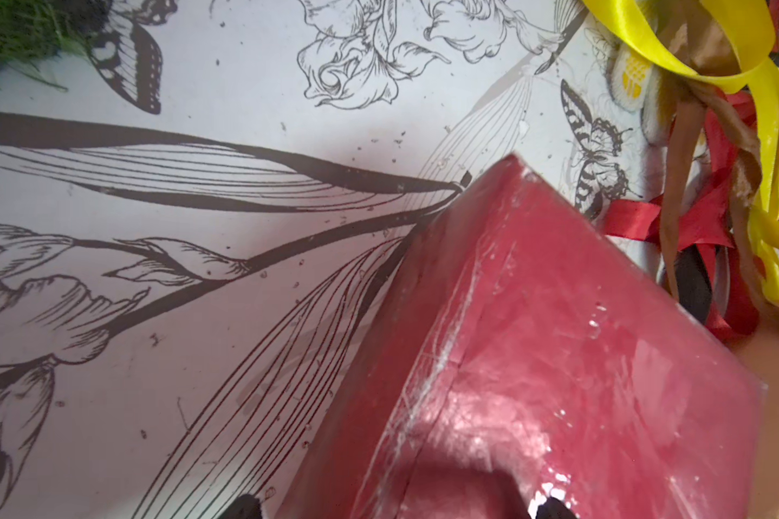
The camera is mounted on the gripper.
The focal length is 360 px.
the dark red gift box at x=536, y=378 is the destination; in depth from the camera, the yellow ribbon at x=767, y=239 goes closer
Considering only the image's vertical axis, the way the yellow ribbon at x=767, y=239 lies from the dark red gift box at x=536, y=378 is up.
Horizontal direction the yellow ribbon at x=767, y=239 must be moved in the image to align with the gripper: left.
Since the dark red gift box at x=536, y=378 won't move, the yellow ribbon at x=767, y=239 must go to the left in the image to meet it.
